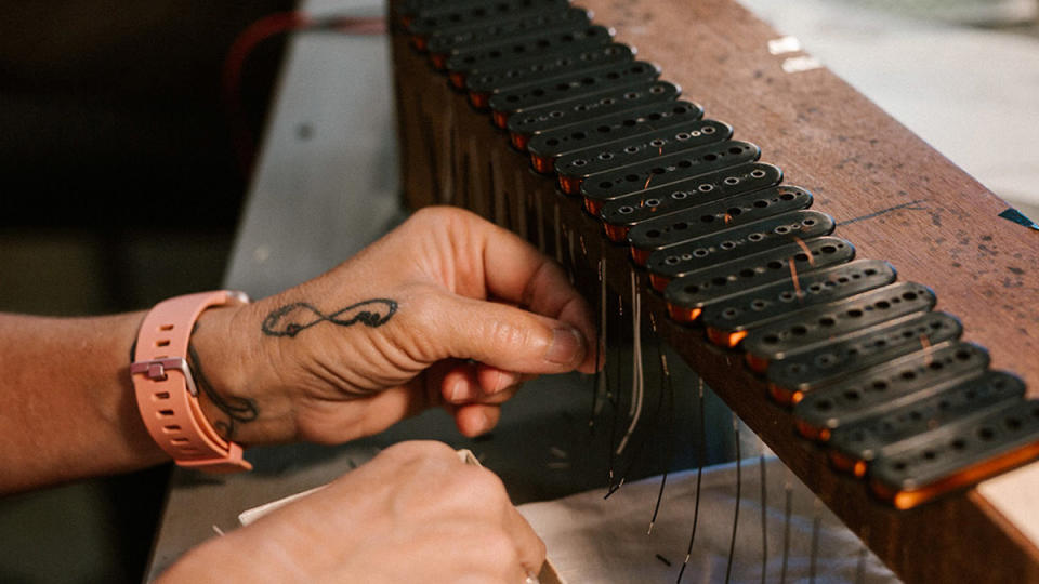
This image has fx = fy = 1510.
- nearer the camera, the watch at (178,385) or the black guitar pickup at (858,354): The black guitar pickup
- pixel (486,9) camera depth: 0.64 m
- camera-nearest of pixel (220,335) and pixel (965,421): Pixel (965,421)
- est. distance the black guitar pickup at (858,354) to pixel (210,438): 0.25 m
